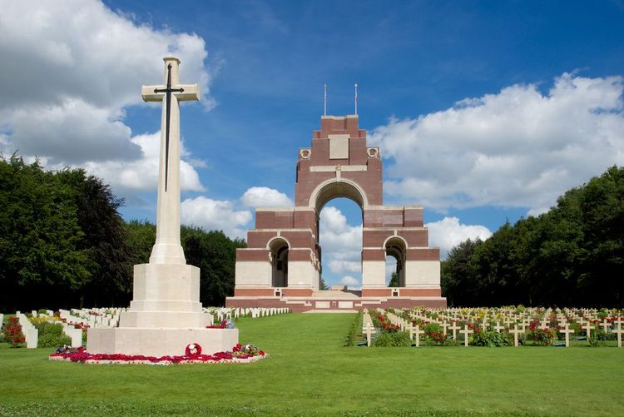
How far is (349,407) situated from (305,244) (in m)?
47.9

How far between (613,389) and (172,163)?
982 centimetres

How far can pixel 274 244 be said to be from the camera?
56688 mm

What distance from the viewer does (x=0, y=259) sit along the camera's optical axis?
33.4 m

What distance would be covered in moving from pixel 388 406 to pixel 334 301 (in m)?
44.3

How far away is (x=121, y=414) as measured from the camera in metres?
6.77

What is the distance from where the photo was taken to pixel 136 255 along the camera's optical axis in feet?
159

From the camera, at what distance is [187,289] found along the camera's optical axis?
13.0 meters

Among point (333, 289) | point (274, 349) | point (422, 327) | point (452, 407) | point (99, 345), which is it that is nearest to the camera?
point (452, 407)

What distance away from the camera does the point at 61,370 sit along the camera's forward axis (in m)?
10.5

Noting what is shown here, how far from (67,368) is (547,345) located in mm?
12408

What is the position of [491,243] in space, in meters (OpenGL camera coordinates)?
(19.63, -3.83, -63.91)

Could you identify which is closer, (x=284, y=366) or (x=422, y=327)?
(x=284, y=366)

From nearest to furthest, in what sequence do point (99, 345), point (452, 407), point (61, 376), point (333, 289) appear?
point (452, 407)
point (61, 376)
point (99, 345)
point (333, 289)

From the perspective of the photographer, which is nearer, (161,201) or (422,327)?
(161,201)

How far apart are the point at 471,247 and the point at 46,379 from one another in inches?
2756

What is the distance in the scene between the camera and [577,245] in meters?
42.0

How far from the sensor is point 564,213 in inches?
1841

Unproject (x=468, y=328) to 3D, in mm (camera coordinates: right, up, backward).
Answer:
(4586, -3522, -17156)

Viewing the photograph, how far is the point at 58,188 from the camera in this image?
3847 cm

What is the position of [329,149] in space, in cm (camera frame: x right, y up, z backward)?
(181, 597, -5903)

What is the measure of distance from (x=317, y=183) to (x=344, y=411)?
168ft

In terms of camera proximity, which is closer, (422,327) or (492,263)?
(422,327)
